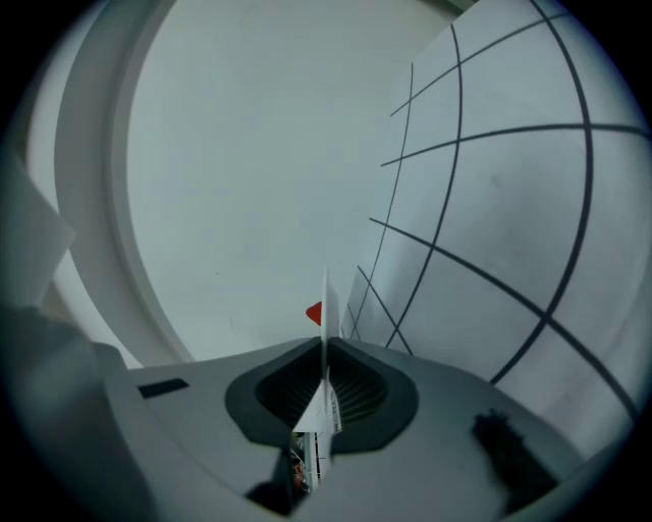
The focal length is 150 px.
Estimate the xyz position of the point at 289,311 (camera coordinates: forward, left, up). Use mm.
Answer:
(382, 96, -135)

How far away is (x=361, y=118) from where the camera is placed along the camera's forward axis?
0.668ft

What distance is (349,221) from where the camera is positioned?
28.6 centimetres

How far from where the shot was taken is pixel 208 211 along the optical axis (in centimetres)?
25.3

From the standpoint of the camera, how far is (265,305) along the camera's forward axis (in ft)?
1.204

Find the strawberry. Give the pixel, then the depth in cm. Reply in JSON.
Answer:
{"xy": [315, 315], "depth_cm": 18.4}

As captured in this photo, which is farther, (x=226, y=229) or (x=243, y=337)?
(x=243, y=337)

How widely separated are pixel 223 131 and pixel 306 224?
0.232 meters

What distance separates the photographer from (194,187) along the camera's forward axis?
227 mm

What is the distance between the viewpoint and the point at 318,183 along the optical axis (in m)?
0.251

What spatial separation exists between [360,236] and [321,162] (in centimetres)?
15.2

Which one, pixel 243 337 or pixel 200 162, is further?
pixel 243 337

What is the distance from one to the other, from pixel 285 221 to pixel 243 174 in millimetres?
114

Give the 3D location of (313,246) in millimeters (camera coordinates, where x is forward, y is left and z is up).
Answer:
(305, 27, 26)

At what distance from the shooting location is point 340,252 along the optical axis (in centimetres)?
31.4

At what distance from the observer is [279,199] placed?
25.9 cm

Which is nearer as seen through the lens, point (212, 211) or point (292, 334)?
point (212, 211)

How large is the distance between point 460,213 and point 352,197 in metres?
0.208
